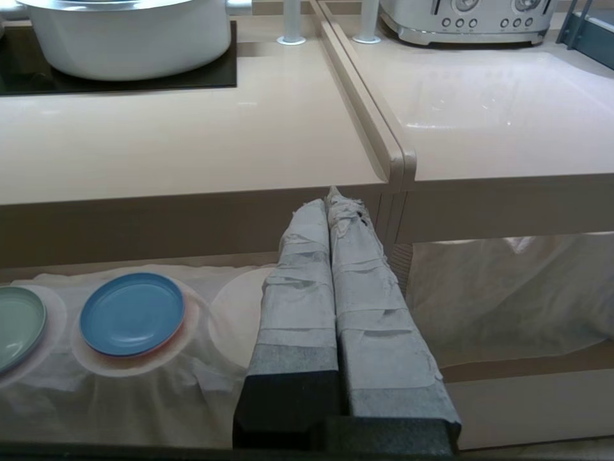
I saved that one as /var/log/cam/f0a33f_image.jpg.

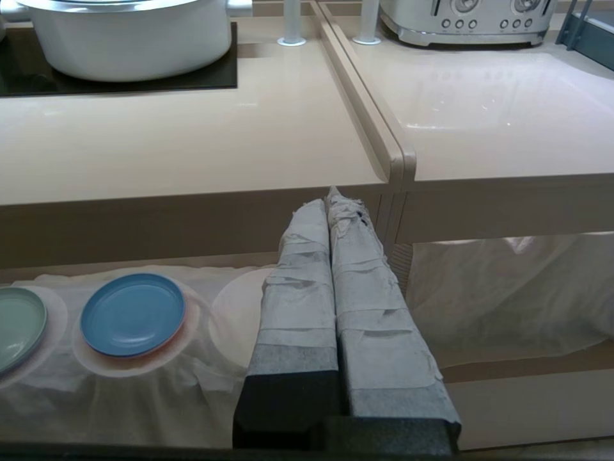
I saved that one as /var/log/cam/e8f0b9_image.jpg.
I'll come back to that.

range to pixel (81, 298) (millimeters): 833
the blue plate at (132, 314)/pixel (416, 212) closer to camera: pixel (416, 212)
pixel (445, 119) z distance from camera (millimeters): 577
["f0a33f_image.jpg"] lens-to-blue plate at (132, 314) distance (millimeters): 803
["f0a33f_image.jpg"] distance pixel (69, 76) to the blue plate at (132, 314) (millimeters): 447
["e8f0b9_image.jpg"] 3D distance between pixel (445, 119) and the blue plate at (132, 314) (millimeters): 673
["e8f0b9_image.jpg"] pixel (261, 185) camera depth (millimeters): 441
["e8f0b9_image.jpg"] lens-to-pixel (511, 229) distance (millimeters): 535
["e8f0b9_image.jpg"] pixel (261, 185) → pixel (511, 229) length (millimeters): 330
